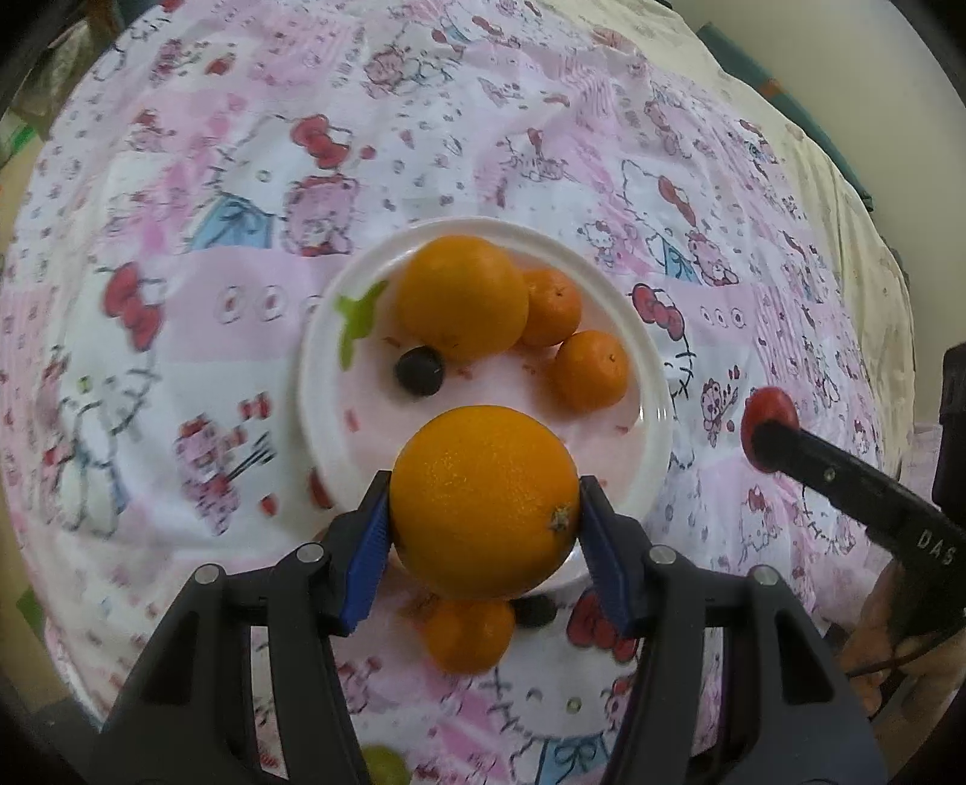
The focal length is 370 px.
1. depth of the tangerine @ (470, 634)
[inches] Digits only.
5.0
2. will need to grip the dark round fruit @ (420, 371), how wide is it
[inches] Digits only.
0.9
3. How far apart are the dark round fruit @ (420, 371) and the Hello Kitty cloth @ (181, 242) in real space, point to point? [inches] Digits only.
6.1
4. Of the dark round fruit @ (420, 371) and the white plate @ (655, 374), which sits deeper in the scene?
white plate
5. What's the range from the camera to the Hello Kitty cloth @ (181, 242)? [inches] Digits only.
5.4
